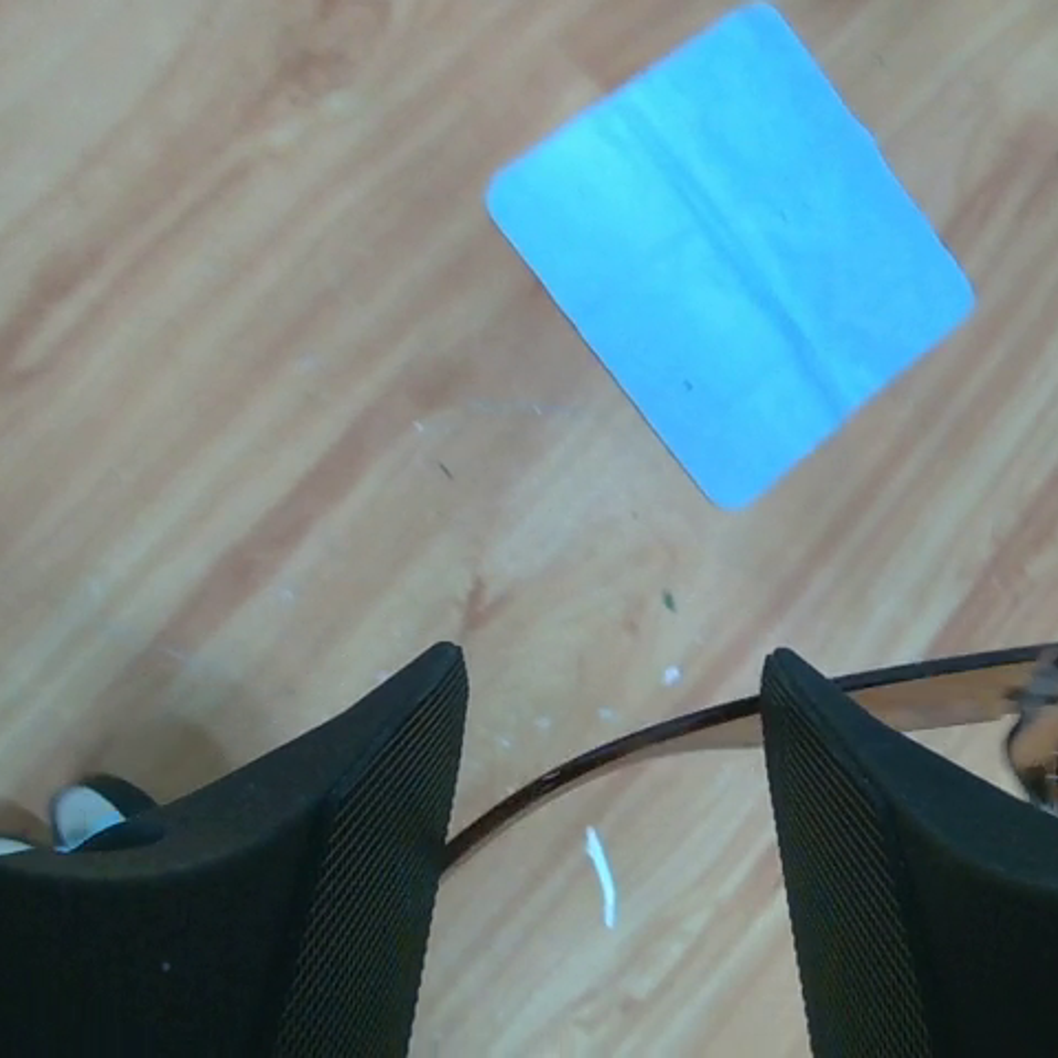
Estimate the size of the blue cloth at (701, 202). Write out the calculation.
Actual size ≈ 14.0 cm
Endpoints: (617, 91), (856, 407)
Size in the image = √((856 - 617)² + (407 - 91)²) = 396 px
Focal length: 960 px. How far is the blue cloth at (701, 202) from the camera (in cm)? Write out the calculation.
Distance from the camera = focal length · actual size / size in the image = 960 · 14.0 / 396 = 33.9 cm
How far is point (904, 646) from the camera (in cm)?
34.9
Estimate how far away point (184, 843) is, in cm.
6.9
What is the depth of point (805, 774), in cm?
10.8
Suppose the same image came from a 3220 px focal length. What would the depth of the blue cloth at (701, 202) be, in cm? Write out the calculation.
Distance from the camera = focal length · actual size / size in the image = 3220 · 14.0 / 396 = 113.8 cm
